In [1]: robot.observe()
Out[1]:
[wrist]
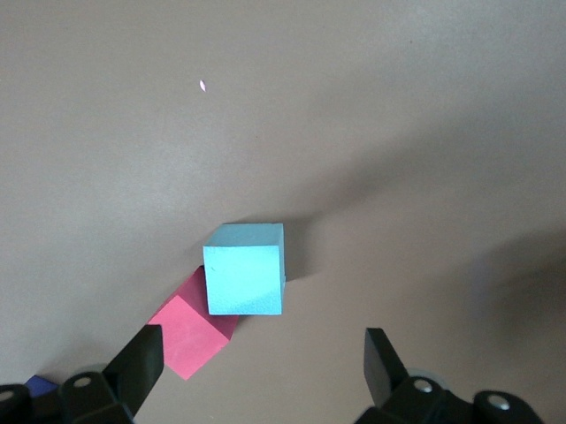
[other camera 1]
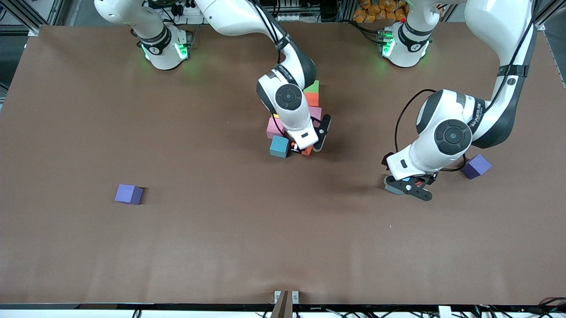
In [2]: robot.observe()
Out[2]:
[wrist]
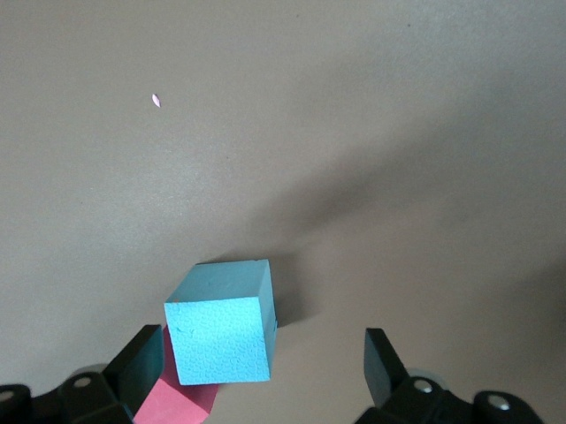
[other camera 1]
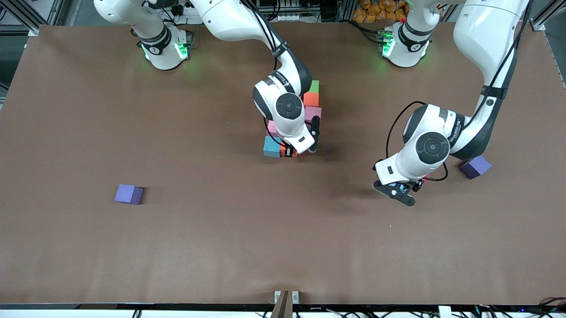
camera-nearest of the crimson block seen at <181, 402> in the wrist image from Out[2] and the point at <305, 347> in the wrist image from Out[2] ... The crimson block seen at <181, 402> in the wrist image from Out[2].
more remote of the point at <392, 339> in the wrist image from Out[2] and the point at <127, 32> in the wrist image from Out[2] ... The point at <392, 339> in the wrist image from Out[2].
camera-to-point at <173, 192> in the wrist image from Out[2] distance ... 10.0 inches.
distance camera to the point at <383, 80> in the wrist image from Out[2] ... 8.9 inches.
